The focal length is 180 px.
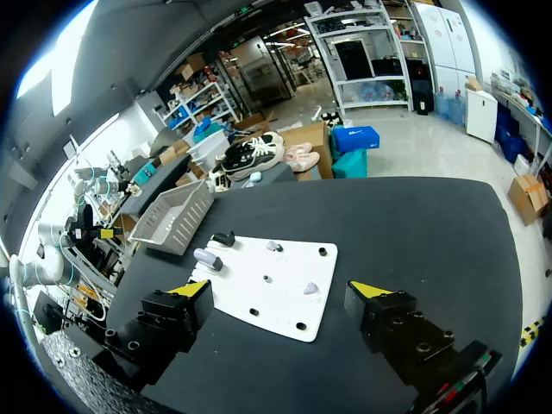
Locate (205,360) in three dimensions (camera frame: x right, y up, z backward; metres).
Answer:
(-0.131, -0.256, -0.227)

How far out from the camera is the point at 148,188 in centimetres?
134.9

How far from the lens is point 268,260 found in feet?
1.041

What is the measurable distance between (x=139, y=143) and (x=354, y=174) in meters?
5.136

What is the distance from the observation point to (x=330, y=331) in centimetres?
20.4

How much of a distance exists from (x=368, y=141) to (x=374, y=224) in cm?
111.4

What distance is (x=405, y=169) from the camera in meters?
1.306

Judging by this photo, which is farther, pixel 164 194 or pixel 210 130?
pixel 210 130

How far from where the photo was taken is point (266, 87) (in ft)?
13.525

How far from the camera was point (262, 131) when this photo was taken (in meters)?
2.406

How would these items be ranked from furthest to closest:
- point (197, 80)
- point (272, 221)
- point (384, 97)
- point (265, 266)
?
point (197, 80), point (384, 97), point (272, 221), point (265, 266)

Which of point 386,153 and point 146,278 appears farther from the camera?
point 386,153

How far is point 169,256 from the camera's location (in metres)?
0.471

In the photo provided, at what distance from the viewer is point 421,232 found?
0.233m

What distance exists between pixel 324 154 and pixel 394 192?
83.5 cm

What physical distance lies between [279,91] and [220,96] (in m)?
2.108

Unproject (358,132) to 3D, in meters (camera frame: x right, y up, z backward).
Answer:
(0.578, 0.621, -1.150)

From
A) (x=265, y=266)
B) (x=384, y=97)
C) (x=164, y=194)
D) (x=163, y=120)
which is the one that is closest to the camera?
(x=265, y=266)

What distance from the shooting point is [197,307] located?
0.253 feet

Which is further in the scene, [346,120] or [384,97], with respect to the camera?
[384,97]

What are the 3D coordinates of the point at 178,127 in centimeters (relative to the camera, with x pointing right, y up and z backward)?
(-262.9, 231.4, -376.2)

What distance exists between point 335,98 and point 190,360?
143.90 inches

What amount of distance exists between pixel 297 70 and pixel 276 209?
5537 mm
